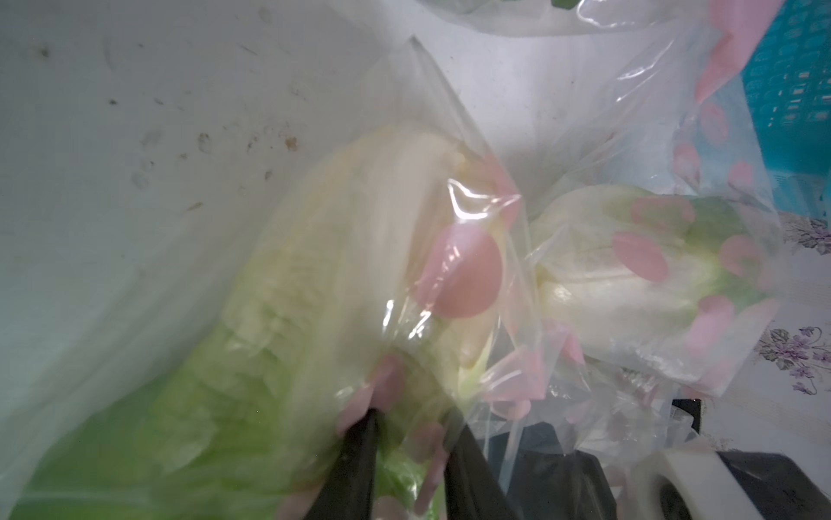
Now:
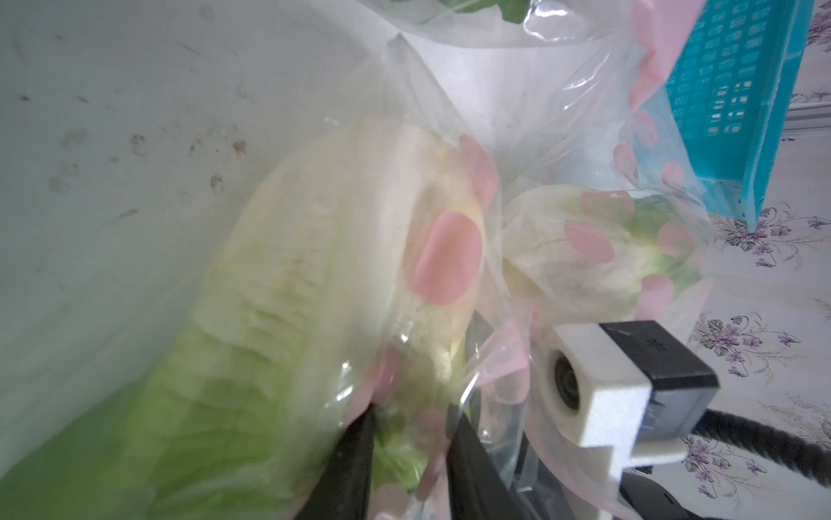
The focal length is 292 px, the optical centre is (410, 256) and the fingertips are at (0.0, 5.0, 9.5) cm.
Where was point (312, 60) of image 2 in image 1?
[359, 56]
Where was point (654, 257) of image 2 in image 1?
[713, 272]
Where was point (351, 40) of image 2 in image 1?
[392, 36]
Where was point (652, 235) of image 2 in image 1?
[712, 248]
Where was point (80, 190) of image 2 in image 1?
[155, 186]
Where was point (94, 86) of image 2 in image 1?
[168, 89]
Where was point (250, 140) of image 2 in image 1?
[301, 136]
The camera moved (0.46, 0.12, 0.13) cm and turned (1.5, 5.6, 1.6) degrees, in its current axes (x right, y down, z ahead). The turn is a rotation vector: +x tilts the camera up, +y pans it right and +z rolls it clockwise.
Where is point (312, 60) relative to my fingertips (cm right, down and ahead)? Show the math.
In image 1: (359, 56)
Lens distortion: small
Corrected for the turn = (359, 56) rotated by (-1.5, -5.6, -1.6) degrees = (325, 65)
Shift in x = 325 - 312 = 13 px
Pixels from centre = 325 - 410 = -85 px
Depth = (focal length * move right - pixels from centre * move ahead) / shift = (292 * 0.46 - (-85) * 0.13) / 13 = (134.32 - (-11.05)) / 13 = 145.37 / 13 = 11.2 cm
Right of the camera ≈ -3.8 cm
Down from the camera ≈ -7.0 cm
From the fingertips = (right, down, depth) - fingertips = (-3.8, -7.0, 11.2) - (0.0, 5.0, 9.5) = (-3.8, -12.0, 1.7) cm
Between the fingers? no
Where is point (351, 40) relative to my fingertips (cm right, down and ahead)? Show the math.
In image 1: (392, 36)
Lens distortion: small
Corrected for the turn = (392, 36) rotated by (-1.5, -5.6, -1.6) degrees = (358, 46)
Shift in x = 358 - 351 = 7 px, too small to triangulate
Depth ≈ 11.6 cm
Right of the camera ≈ -2.4 cm
Down from the camera ≈ -8.0 cm
From the fingertips = (right, down, depth) - fingertips = (-2.4, -8.0, 11.6) - (0.0, 5.0, 9.5) = (-2.4, -13.0, 2.1) cm
Between the fingers? no
